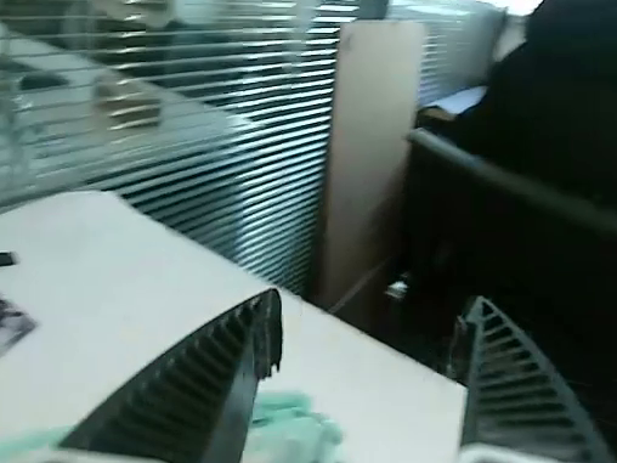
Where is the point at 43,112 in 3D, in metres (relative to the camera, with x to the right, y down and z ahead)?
(-0.358, -0.161, 0.742)

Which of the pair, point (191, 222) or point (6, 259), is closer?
point (6, 259)

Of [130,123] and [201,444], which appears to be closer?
[201,444]

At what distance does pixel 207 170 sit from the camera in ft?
3.374

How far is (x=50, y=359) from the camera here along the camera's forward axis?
49.4cm

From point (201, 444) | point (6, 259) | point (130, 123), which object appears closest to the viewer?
point (201, 444)

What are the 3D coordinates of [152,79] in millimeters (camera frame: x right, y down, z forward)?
(-245, -239, 858)

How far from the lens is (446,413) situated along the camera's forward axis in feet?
1.672

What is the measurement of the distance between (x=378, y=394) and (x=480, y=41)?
58.48 inches

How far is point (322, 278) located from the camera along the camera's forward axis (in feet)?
4.424

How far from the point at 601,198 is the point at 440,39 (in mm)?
934

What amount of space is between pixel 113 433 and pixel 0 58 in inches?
28.62

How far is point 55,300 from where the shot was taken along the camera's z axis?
563 mm

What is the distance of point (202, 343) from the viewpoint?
0.350 feet

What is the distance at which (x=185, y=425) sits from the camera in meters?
0.086

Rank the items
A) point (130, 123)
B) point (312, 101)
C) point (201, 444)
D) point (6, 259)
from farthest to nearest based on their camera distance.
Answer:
1. point (312, 101)
2. point (130, 123)
3. point (6, 259)
4. point (201, 444)

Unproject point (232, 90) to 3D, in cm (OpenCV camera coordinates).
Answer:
(-14.0, -25.9, 100.2)

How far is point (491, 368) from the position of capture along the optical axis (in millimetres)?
98

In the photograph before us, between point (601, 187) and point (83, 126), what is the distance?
0.704 m

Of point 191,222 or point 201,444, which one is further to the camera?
point 191,222

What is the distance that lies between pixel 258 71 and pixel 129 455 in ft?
3.318

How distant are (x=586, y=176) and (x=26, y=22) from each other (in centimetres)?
71.9

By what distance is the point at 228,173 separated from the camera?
3.533ft
